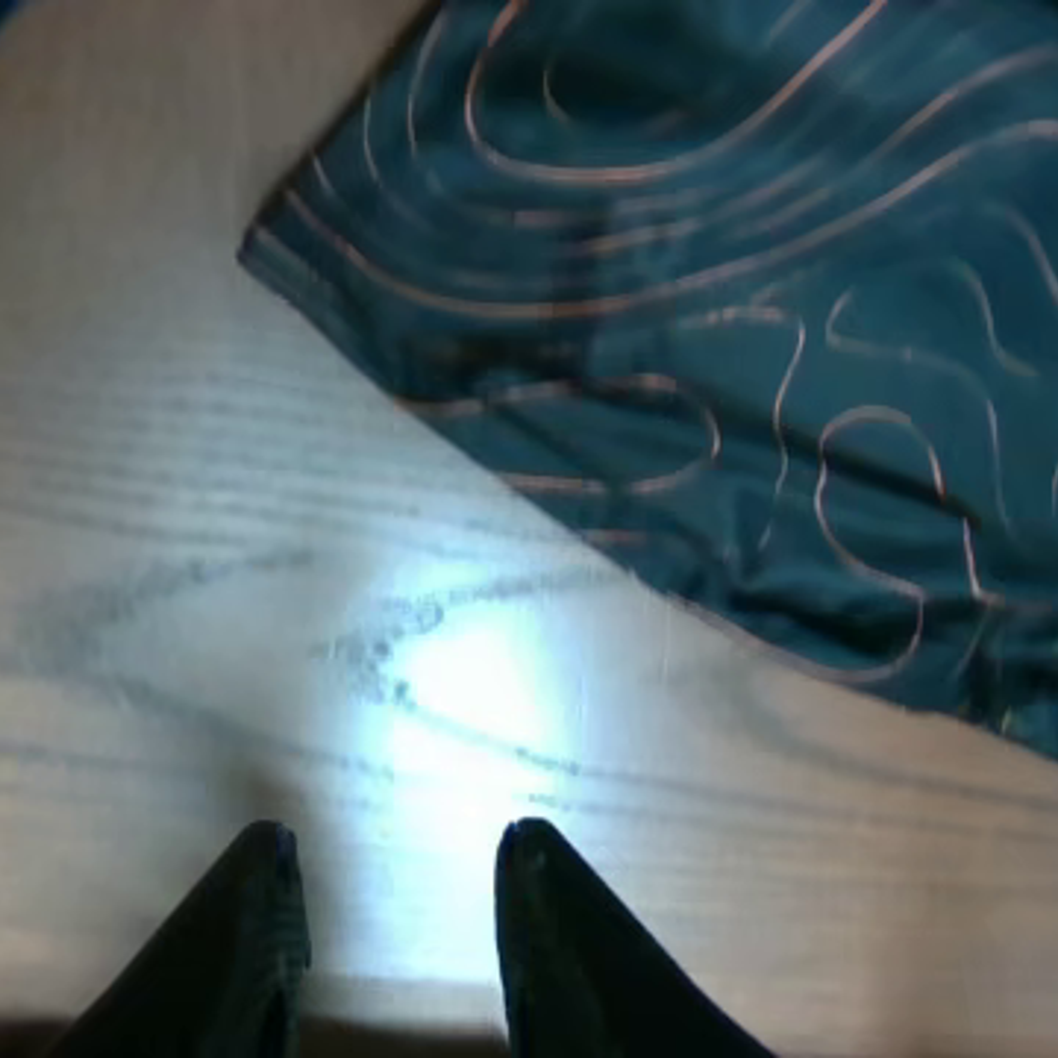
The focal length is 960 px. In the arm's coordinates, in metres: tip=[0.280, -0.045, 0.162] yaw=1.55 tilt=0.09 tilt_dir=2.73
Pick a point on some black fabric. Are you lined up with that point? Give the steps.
Black fabric: pixel (841, 277)
Where the gripper would land: (375, 420)
Gap right in the image ≈ 0.120 m
Gap up in the image ≈ 0.039 m
Image right, in the arm's axes = (cos(yaw), sin(yaw)) = (cos(1.55), sin(1.55)) = (0.021, 1.000)
Image up, in the arm's axes = (-sin(yaw), cos(yaw)) = (-1.000, 0.021)
Move = gap right × image right + gap up × image up = 0.120 × (0.021, 1.000) + 0.039 × (-1.000, 0.021) = (-0.036, 0.121) m
Target = tip + move = (0.280, -0.045) + (-0.036, 0.121) = (0.244, 0.076) m
Length of the move = √((-0.036)² + 0.121²) = 0.126 m
Lined up (within 0.02 m)? 0.126 ≥ 0.02, so no
